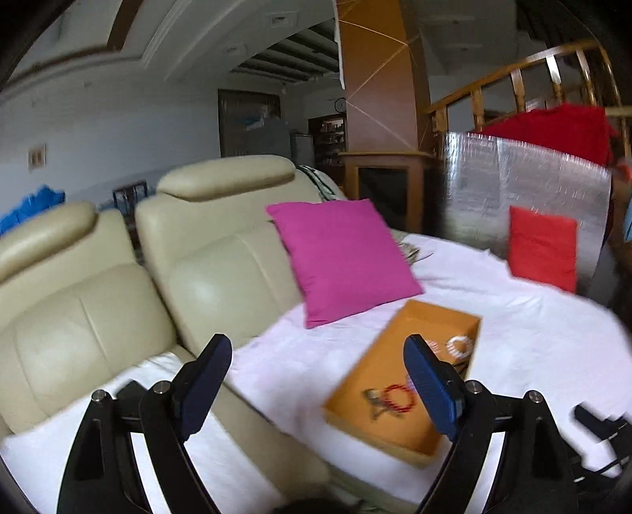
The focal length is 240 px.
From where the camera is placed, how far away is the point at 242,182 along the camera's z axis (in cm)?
76.8

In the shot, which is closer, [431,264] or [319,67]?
[431,264]

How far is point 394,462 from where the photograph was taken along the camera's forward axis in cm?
27.8

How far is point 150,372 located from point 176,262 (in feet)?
1.009

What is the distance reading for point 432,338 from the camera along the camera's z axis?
0.516 meters

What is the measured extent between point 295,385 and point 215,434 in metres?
0.199

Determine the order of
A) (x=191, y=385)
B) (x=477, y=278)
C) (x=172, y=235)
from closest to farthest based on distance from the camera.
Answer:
(x=191, y=385)
(x=172, y=235)
(x=477, y=278)

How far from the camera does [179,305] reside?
55.7 cm

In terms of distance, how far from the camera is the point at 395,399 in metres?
0.380

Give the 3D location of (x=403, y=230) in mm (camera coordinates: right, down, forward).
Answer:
(436, -139, 1166)

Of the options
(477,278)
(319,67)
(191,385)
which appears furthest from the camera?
(319,67)

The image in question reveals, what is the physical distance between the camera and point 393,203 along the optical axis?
1157 mm

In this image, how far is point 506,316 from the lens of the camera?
542 millimetres

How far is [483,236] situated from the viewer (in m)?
1.079

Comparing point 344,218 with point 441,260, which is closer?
point 344,218

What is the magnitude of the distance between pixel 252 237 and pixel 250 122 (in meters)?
4.464

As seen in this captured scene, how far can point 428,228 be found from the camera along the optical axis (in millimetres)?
1184

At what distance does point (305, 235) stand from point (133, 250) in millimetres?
584

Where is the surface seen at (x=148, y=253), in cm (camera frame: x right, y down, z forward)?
(-51.8, -2.0, 63.0)

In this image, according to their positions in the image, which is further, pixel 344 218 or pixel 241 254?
pixel 344 218

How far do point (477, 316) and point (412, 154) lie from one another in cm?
78.5

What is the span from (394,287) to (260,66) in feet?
14.991

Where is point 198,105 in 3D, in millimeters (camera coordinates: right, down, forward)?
(-2039, -2697, 3333)
